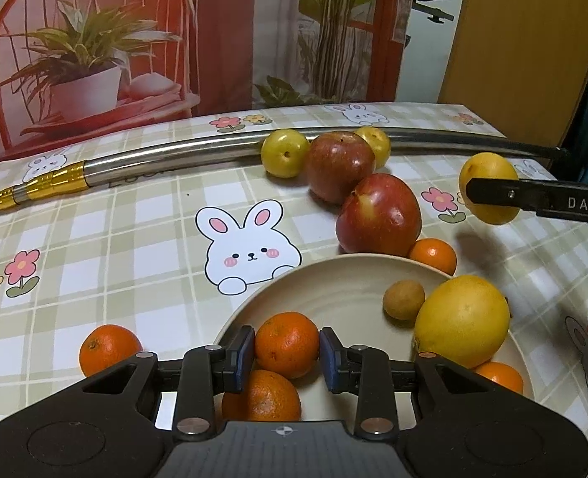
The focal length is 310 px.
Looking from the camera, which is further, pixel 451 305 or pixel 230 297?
pixel 230 297

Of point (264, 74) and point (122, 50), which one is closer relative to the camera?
point (122, 50)

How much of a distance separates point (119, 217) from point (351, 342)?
8.68 inches

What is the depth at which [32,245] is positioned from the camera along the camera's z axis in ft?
0.708

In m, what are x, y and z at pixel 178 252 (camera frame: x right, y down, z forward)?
(-0.088, 0.009, 0.227)

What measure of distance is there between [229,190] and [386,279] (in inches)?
6.43

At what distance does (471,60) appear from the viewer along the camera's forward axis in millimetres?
515

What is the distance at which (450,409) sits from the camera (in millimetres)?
60

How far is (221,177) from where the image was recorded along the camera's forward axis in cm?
29.9

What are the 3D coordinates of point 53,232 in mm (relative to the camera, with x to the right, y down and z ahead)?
(-225, -10, 230)

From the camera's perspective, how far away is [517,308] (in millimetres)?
213

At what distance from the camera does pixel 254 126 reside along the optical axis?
1.273 feet

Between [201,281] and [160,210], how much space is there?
9.1 centimetres

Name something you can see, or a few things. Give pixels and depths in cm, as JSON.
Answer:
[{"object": "small tangerine", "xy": [433, 254], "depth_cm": 20.7}, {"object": "big yellow citrus", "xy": [462, 320], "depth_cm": 14.3}, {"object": "orange", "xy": [264, 397], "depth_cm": 11.9}, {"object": "small brownish fruit", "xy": [403, 300], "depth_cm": 18.1}, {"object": "mandarin", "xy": [286, 348], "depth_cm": 13.8}, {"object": "long metal pole", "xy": [174, 156], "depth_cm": 29.0}]

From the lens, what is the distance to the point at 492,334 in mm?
138

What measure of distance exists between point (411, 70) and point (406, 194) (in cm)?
108.4

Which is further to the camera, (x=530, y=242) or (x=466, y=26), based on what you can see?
(x=466, y=26)

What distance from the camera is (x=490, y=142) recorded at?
0.399 m
